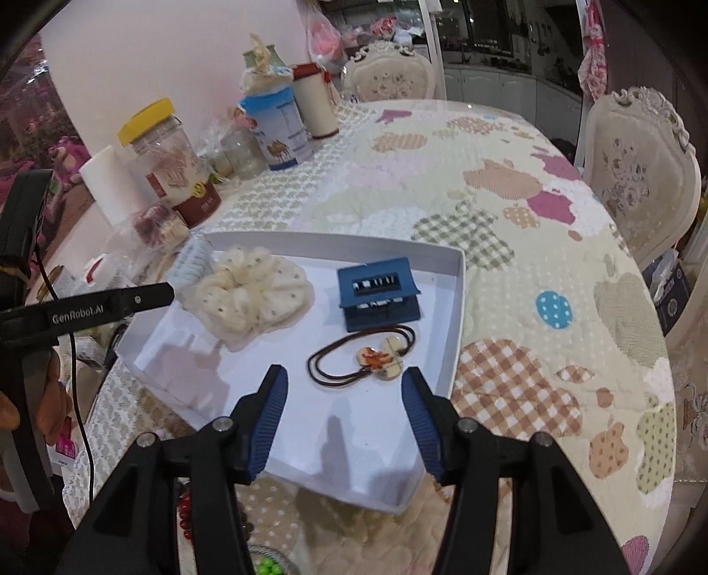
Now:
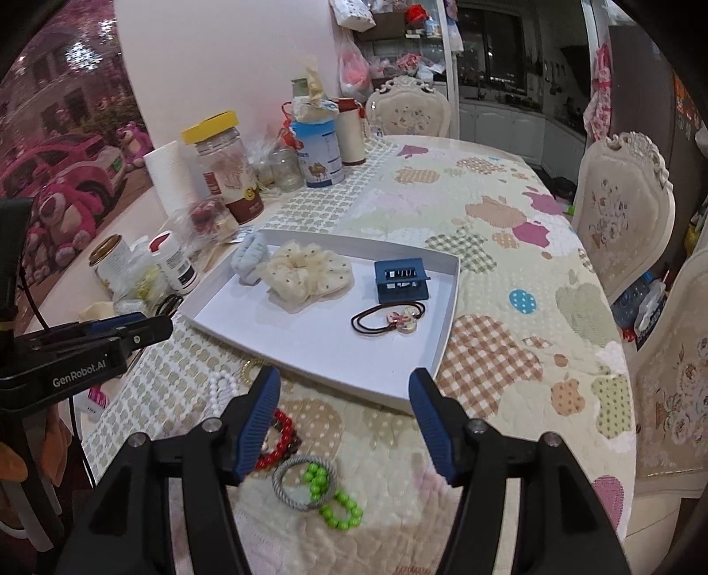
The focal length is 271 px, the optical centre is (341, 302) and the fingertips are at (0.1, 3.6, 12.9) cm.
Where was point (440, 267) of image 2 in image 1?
[436, 265]
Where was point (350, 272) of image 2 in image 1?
[306, 286]
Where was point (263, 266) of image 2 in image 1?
[192, 290]
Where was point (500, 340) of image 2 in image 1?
[526, 378]
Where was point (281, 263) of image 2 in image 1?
[214, 284]
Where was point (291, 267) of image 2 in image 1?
[229, 287]
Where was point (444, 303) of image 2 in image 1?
[444, 324]
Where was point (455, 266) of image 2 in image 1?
[458, 263]
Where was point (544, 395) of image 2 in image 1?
[581, 455]
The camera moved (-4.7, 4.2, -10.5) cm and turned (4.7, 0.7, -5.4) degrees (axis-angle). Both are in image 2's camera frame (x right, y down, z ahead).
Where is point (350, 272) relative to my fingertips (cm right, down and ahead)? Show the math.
Same point in image 1: (306, 286)
Lens distortion: small
Without the rotation = (306, 286) rotated by (-4.7, -0.7, 5.4) degrees = (303, 305)
Parallax in x = 303 - 350 = -47 px
Pixels from centre = 303 - 341 = -38 px
Depth = (focal length * move right - pixels from centre * move ahead) / parallax = (271 * (-4.7) - (-38) * (-10.5)) / (-47) = (-1273.7 - 399) / (-47) = -1672.7 / (-47) = 35.6 cm
Right of the camera = (x - centre x) * depth / focal length = (350 - 341) * 35.6 / 271 = 1.2 cm
Down from the camera = (y - centre y) * depth / focal length = (272 - 302) * 35.6 / 271 = -3.9 cm
Offset = (right, down, depth) - fingertips = (1.2, -3.9, 35.6) - (0.1, 3.6, 12.9) = (1.1, -7.5, 22.7) cm
Between the fingers? no
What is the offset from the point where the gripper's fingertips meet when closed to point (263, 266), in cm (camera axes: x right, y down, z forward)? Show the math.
Same point in image 1: (192, 290)
Lens distortion: too large to triangulate
Estimated depth: about 34.7 cm
Right of the camera: about -10.3 cm
Down from the camera: about -4.9 cm
Offset = (right, down, depth) - fingertips = (-10.3, -4.9, 34.7) - (0.1, 3.6, 12.9) = (-10.4, -8.5, 21.8) cm
Between the fingers? no
